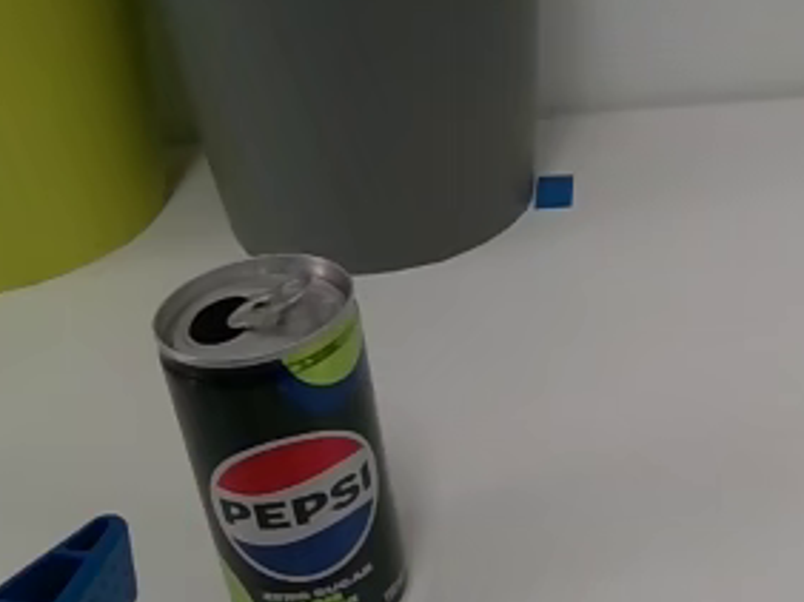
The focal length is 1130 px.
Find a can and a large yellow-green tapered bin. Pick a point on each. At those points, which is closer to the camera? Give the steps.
Can: pixel (272, 392), depth ≈ 27.5 cm
Large yellow-green tapered bin: pixel (7, 87), depth ≈ 49.2 cm
Compare the depths: 27.5 < 49.2
Closer: can
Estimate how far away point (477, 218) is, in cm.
52.6
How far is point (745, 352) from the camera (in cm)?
43.6
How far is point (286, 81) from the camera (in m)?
0.468
